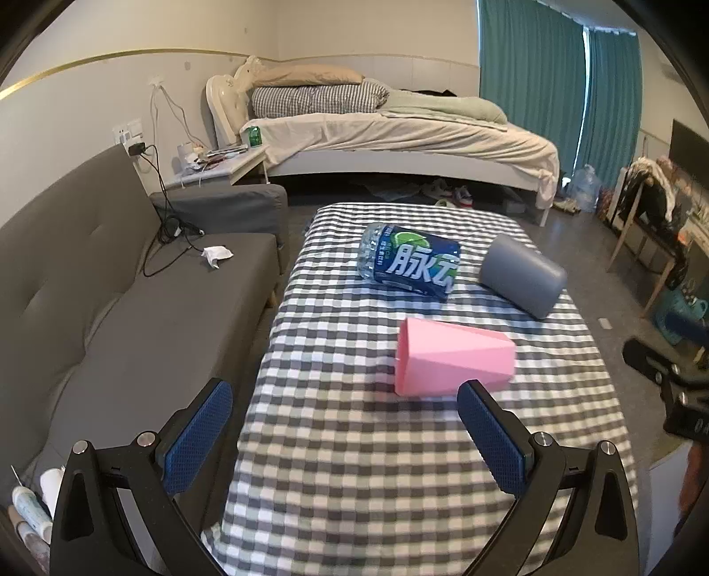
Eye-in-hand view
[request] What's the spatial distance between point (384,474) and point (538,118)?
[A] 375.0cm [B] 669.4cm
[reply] A
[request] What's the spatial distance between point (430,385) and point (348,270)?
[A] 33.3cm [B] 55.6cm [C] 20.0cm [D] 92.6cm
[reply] C
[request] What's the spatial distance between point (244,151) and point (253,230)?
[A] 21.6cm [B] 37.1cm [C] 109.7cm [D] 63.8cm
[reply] D
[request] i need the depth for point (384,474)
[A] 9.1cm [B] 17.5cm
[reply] B
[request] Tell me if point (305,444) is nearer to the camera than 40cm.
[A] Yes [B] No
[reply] A
